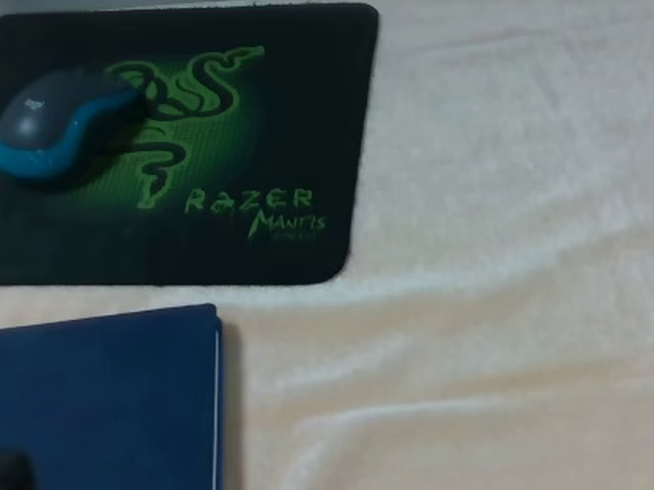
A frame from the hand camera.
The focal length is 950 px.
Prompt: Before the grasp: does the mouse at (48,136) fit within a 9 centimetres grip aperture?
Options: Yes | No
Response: Yes

